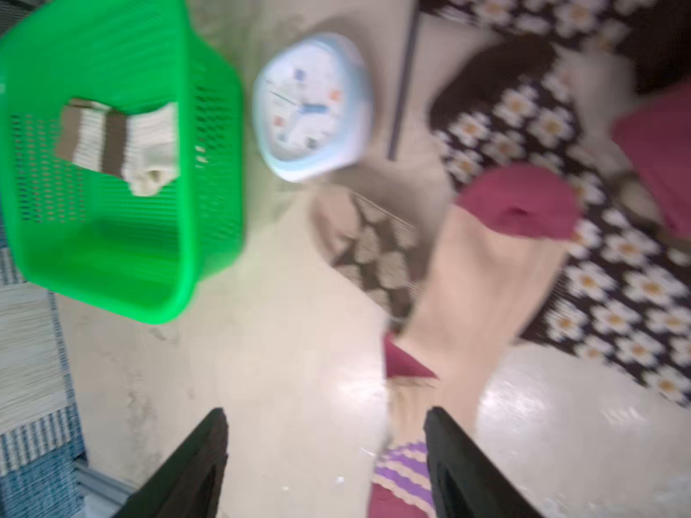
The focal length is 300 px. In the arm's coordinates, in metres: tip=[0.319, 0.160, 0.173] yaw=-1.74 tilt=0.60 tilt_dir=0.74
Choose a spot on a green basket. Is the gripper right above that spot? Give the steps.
Green basket: at (121, 250)
Where the gripper would land: (418, 316)
Error right in the picture ≈ -0.422 m
Error up in the picture ≈ 0.024 m
Picture right, in the arm's axes = (cos(yaw), sin(yaw)) = (cos(-1.74), sin(-1.74)) = (-0.168, -0.986)
Picture up, in the arm's axes = (-sin(yaw), cos(yaw)) = (0.986, -0.168)
Move = error right · picture right + error up · picture up = -0.422 · (-0.168, -0.986) + 0.024 · (0.986, -0.168) = (0.095, 0.412) m
Target = tip + move = (0.319, 0.160) + (0.095, 0.412) = (0.414, 0.572) m
Length of the move = √(0.095² + 0.412²) = 0.423 m
Lined up (within 0.02 m)? 0.423 ≥ 0.02, so no
